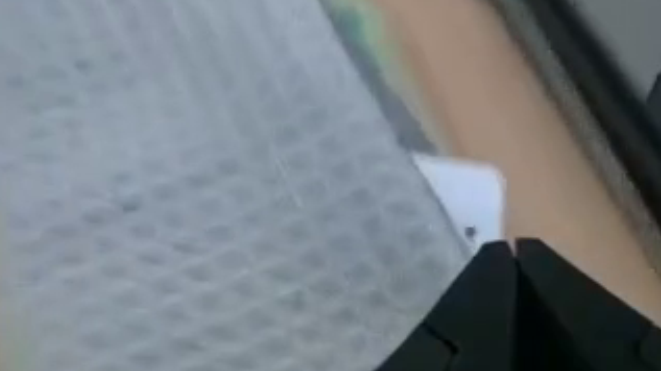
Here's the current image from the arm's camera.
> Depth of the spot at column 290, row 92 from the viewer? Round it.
15 cm.
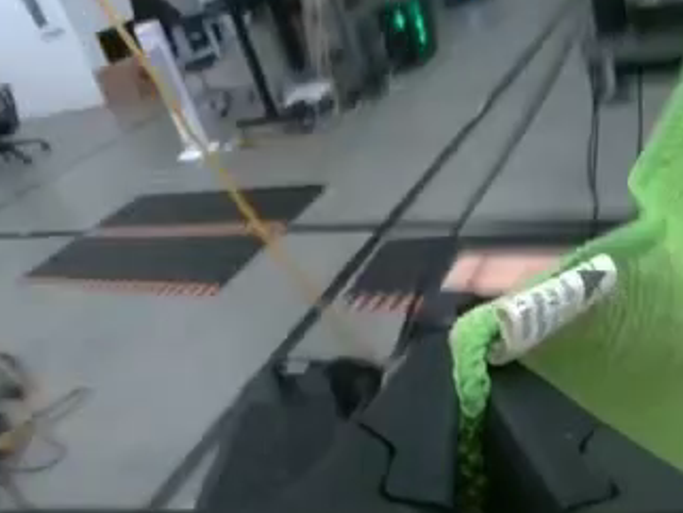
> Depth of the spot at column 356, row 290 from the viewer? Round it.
255 cm.
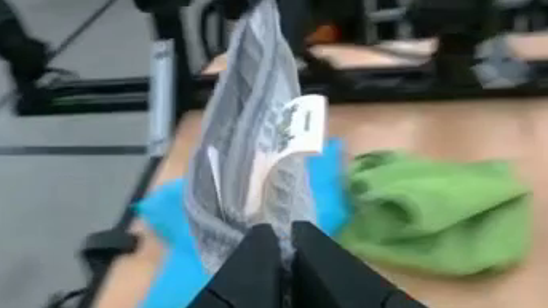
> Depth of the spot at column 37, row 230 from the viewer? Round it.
172 cm.
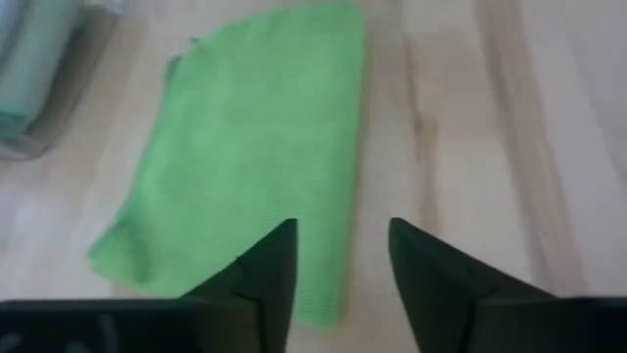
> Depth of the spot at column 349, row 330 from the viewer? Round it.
16 cm.
